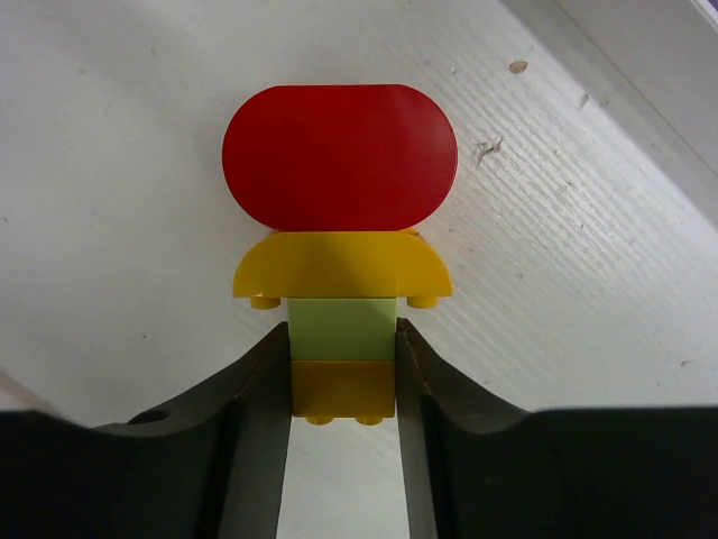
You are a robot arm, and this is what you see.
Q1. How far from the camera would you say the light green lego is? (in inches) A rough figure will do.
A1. Around 5 in.

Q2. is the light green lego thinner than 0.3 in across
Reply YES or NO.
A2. NO.

